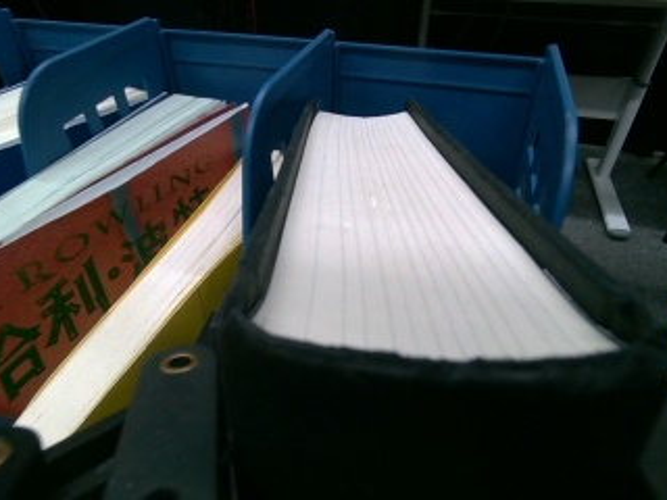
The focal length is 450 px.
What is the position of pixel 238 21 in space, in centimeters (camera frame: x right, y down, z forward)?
(-35.7, -85.9, 169.7)

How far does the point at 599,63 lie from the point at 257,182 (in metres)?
1.996

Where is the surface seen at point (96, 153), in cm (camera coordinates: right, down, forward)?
(-8.7, -3.5, 16.5)

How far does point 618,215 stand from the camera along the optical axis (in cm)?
157.5

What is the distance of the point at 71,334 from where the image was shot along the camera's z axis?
0.154 metres

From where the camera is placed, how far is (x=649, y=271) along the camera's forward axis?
4.624ft

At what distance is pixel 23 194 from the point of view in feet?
0.472

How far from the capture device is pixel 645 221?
1.598m

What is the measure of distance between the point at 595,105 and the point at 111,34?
1882 millimetres

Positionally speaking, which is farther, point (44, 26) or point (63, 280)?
point (44, 26)

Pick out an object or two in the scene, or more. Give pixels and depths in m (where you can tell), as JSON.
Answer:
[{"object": "black book", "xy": [411, 259]}, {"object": "red book", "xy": [67, 273], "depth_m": 0.146}]

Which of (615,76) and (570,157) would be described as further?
(615,76)

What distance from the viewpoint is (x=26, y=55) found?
0.227m

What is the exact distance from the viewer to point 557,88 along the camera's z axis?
0.133m

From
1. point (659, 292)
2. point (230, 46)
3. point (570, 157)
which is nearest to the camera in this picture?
point (570, 157)

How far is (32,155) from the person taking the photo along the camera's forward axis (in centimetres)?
15.1

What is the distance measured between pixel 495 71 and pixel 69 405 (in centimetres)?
17.7

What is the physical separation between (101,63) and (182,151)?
0.156 ft
